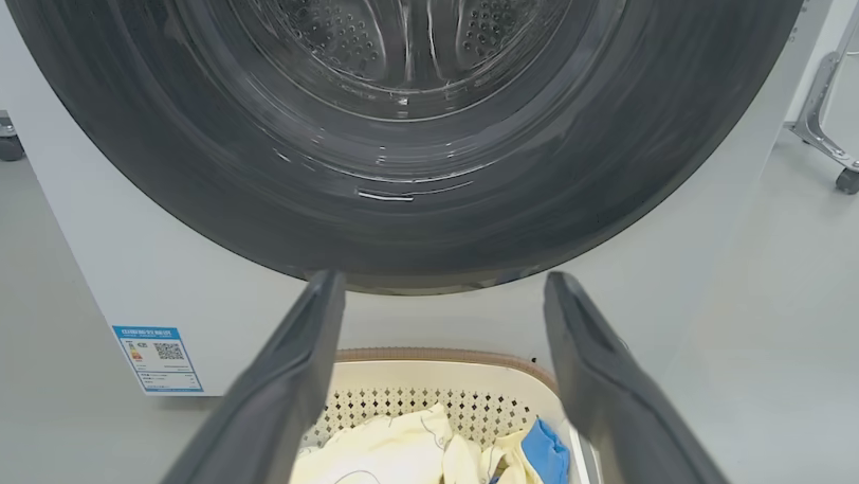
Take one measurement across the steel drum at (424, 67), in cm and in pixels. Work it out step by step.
True size ~ 45.7 cm
Endpoints: (39, 67), (771, 67)
Size in the image = 771 - 39 = 732 px
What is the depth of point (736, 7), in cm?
30.2
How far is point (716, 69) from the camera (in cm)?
32.2
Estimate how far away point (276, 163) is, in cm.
38.5
